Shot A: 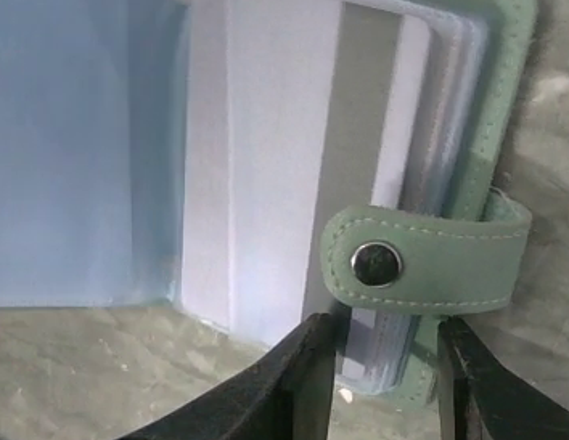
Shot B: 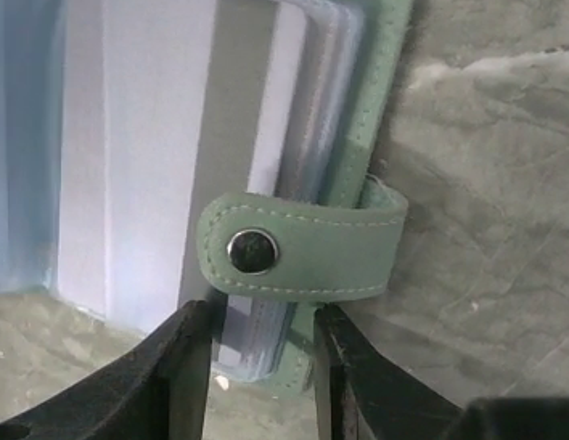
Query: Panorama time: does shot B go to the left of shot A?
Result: no
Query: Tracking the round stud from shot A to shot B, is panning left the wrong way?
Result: no
